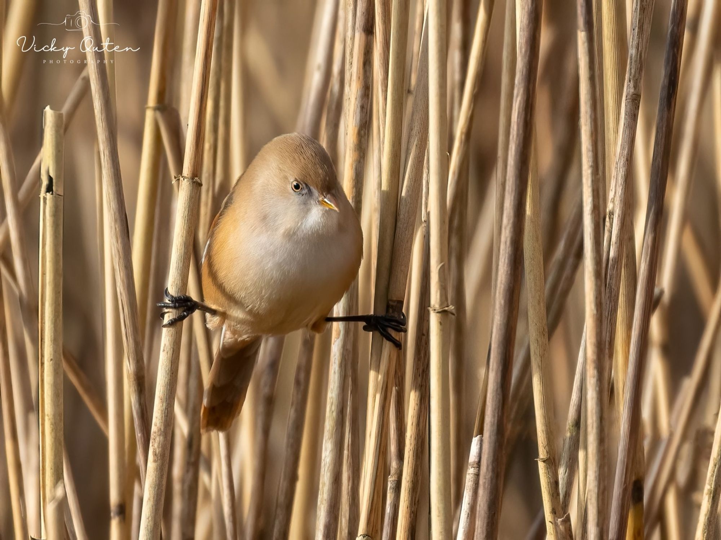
Tell me how far into the scene the small brown bird sits, measured from the camera.
Answer: About 40.1 centimeters.
Tell me how far into the scene the surface at <189, 185> sits, measured from the camera.
Answer: About 36.7 centimeters.
Tell me how far into the scene the surface at <81, 303> sits, measured from the camera.
Answer: About 59.6 centimeters.
Tell me how far into the scene the surface at <287, 315> sits, measured from the camera.
Answer: About 41.4 centimeters.
Tell me how far into the scene the surface at <53, 25> sits, measured from the camera.
Answer: About 57.8 centimeters.
I need the actual distance from the surface at <189, 185> to the small brown bird @ <274, 265>, not the on-screen one.
Answer: About 5.4 centimeters.
Give an estimate of the distance between the surface at <81, 303> and the surface at <53, 25>.
Answer: About 16.5 centimeters.
